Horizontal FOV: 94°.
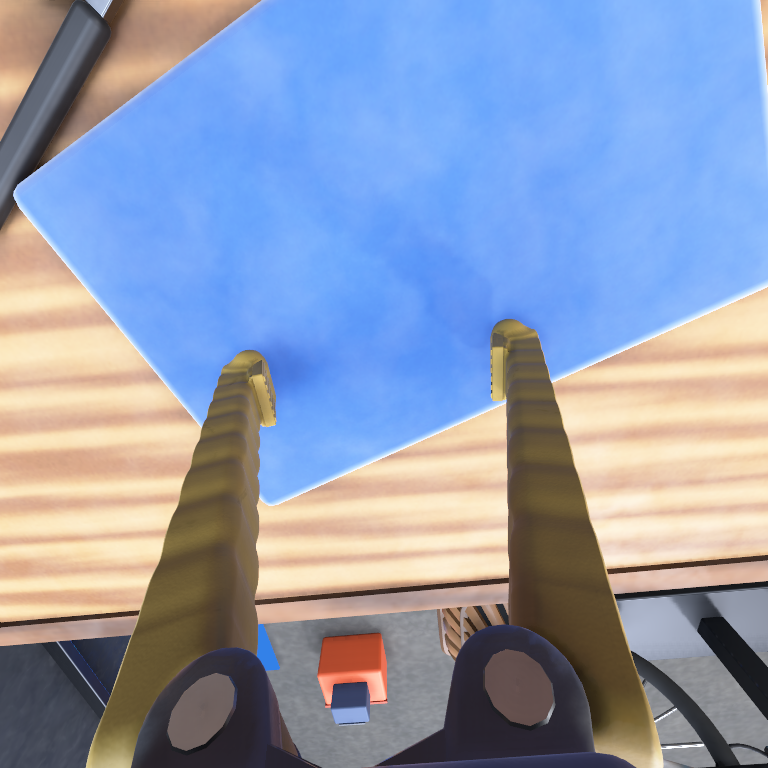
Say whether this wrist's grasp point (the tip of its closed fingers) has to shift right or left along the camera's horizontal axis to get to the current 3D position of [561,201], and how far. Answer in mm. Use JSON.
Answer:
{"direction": "right", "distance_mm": 110}

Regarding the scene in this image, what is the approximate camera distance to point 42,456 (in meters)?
0.310

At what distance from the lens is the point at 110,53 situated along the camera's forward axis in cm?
20.4

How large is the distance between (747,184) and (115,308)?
40.3 cm

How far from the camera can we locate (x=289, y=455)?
0.284 m

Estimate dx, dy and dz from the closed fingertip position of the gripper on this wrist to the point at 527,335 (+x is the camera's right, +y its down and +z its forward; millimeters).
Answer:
(84, -14, -32)

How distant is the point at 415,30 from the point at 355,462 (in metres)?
0.270

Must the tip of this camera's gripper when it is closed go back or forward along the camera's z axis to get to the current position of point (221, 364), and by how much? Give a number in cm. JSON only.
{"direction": "forward", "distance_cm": 2.1}

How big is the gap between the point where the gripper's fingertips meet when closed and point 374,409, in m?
0.048

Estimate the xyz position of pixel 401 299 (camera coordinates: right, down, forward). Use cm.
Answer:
(1.2, -5.6, 23.7)

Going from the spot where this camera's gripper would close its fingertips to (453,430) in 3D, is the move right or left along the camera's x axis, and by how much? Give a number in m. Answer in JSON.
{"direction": "right", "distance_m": 0.062}

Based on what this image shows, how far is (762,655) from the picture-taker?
1.858 meters

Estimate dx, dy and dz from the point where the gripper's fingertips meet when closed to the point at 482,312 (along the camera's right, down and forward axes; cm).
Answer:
(6.9, -3.5, 0.7)

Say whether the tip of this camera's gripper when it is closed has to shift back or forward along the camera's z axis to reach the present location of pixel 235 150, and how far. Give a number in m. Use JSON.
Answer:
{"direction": "back", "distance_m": 0.029}

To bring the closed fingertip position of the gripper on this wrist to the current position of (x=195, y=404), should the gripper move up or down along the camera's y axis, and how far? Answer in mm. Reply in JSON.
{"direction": "down", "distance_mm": 29}

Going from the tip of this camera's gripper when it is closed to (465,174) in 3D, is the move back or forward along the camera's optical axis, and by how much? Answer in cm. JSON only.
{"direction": "back", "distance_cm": 2.5}

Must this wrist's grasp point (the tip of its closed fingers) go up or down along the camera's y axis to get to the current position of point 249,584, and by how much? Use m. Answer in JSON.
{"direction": "down", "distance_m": 0.067}

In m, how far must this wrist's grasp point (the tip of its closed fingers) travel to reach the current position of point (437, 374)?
0.048

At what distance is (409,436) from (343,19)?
0.822 feet

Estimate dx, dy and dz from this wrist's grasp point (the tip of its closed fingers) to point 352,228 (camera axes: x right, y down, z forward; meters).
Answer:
(-0.017, -0.083, -0.014)
